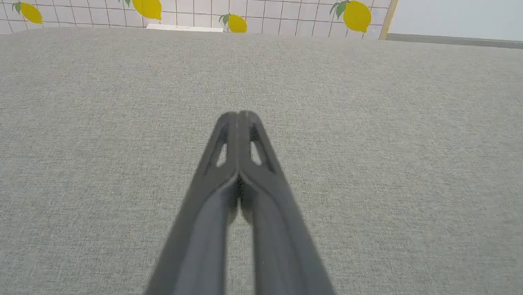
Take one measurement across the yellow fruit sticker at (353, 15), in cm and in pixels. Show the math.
Physical size: about 10.8 cm
Opposite edges: (332, 5), (369, 22)
Size in the image = sqrt((369 - 332)^2 + (22 - 5)^2) = 41 px
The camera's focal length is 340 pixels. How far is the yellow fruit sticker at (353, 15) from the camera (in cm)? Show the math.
Distance from the camera = focal length * physical size / size in the image = 340 * 10.8 / 41 = 89.6 cm
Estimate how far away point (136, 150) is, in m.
0.252
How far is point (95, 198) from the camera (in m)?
0.220
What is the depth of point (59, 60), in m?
0.360
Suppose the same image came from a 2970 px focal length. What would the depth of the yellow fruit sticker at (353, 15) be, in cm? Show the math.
Distance from the camera = focal length * physical size / size in the image = 2970 * 10.8 / 41 = 782.3 cm
